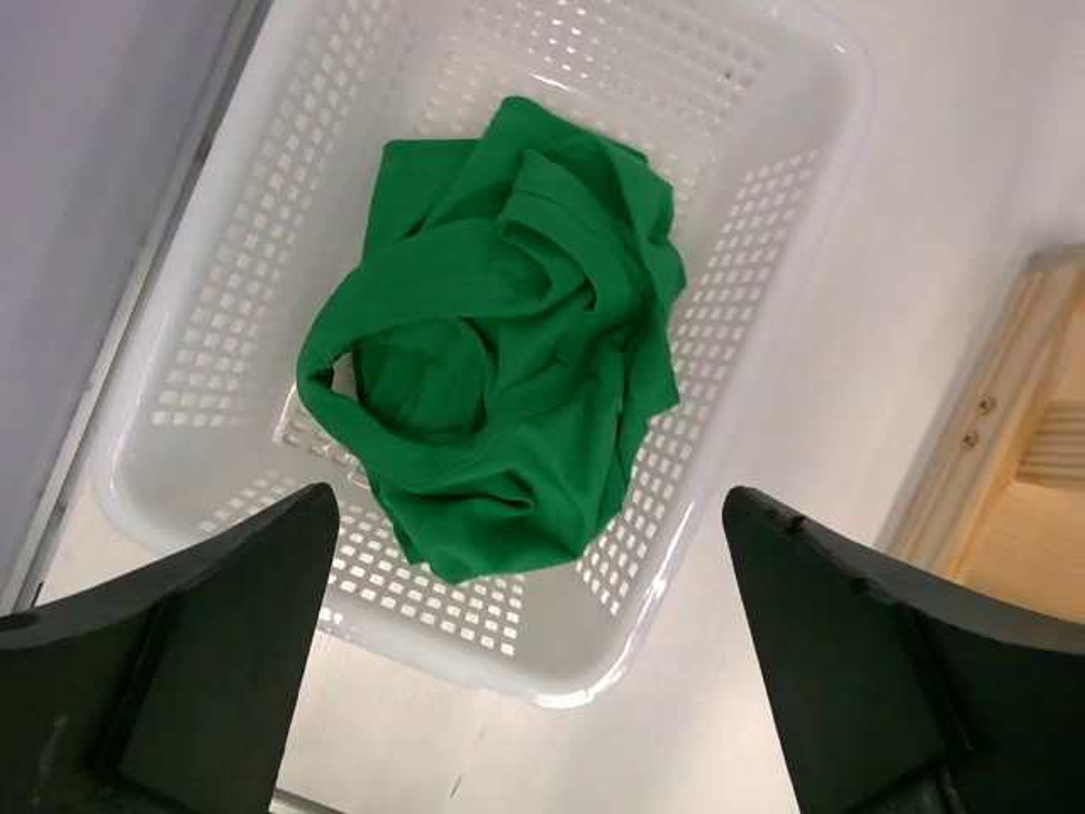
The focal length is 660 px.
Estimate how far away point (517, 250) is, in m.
0.351
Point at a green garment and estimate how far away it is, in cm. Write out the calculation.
Location: (499, 317)
Endpoints: (412, 562), (590, 132)
Apparent size = √((590 − 412)² + (562 − 132)²) = 465 px
Real size ≈ 25.1 cm
Depth = focal length × real size ÷ apparent size = 660 × 25.1 ÷ 465 = 35.6 cm
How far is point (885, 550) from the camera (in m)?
0.417
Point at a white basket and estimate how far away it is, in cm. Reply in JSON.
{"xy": [743, 97], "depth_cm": 34.8}
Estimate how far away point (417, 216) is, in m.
0.361
